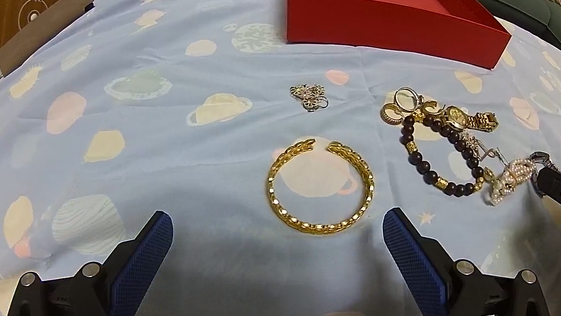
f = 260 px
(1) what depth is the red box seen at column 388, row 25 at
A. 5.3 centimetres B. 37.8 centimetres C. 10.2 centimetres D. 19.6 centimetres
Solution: D
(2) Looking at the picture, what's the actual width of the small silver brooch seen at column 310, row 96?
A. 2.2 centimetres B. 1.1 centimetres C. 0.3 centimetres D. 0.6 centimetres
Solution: A
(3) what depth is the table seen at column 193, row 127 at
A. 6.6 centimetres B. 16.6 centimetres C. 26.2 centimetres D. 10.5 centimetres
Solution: B
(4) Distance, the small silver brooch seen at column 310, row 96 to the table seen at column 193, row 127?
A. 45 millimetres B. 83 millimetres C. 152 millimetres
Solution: B
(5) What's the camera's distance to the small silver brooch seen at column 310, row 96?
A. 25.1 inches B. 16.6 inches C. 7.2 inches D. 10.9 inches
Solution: C
